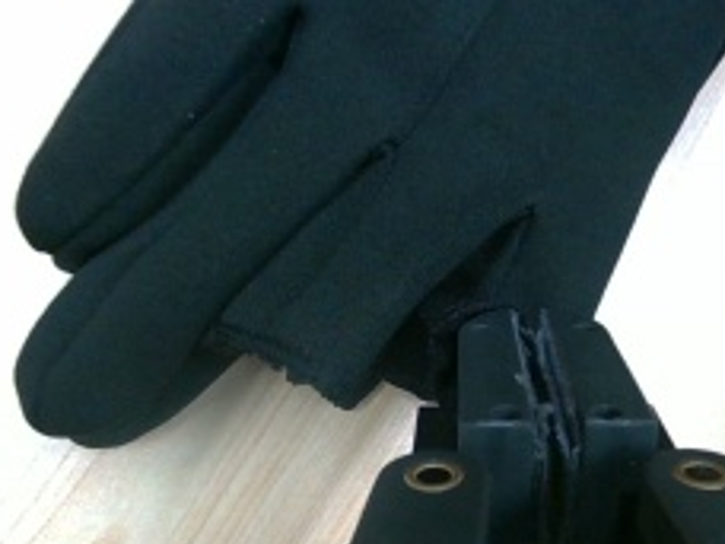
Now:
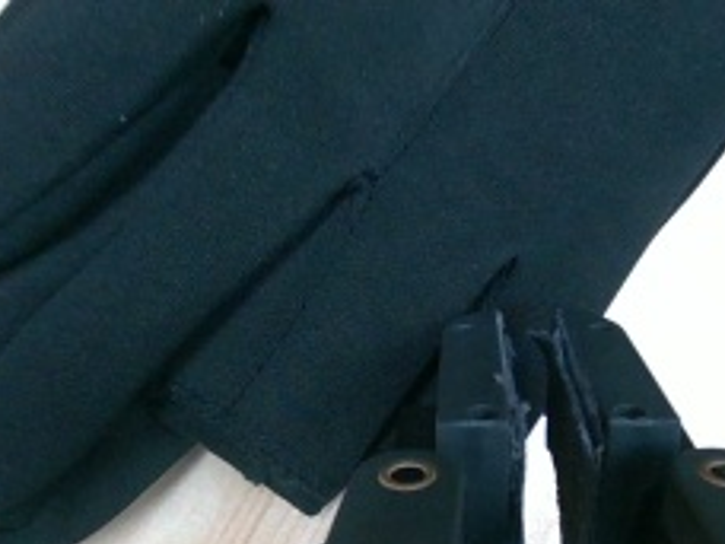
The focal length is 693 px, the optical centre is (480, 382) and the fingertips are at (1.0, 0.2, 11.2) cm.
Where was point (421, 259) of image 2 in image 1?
[438, 208]
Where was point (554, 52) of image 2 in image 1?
[550, 22]
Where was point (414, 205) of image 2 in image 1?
[433, 164]
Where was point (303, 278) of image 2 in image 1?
[335, 228]
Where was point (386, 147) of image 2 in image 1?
[405, 117]
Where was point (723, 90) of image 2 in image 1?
[690, 56]
